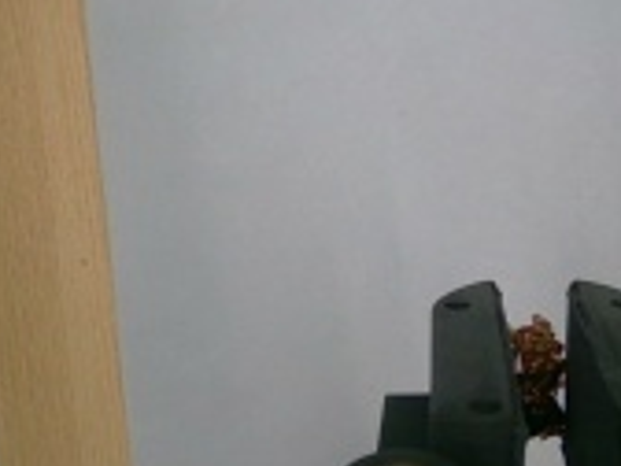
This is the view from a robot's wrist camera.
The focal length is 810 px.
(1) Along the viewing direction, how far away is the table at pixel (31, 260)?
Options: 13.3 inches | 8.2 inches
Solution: 8.2 inches
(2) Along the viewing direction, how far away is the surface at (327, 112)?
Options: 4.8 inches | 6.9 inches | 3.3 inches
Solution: 6.9 inches
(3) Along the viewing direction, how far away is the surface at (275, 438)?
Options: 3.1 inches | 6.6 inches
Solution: 6.6 inches
